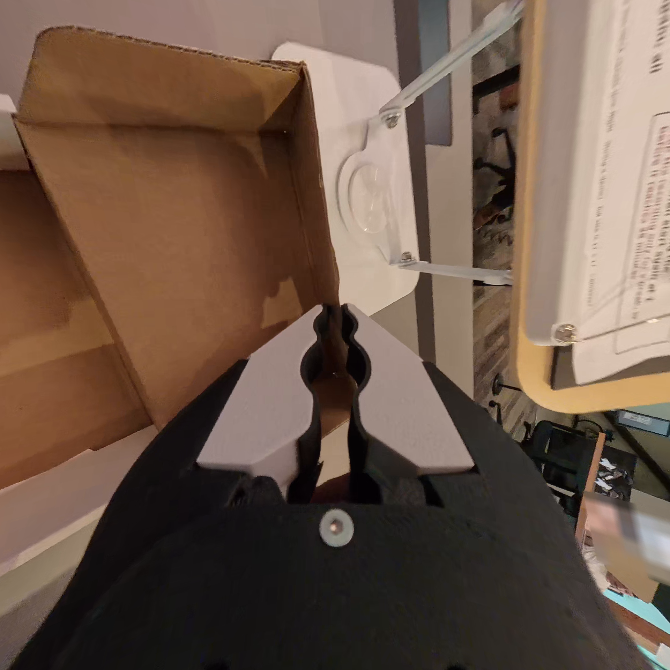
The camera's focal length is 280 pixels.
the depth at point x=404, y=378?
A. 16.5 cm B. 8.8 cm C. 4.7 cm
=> B
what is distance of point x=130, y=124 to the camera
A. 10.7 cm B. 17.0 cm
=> A
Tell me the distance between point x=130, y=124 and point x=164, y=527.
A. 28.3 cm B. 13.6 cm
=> B
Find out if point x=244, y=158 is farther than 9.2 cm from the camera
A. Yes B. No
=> A
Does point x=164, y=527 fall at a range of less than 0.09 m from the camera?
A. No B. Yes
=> B
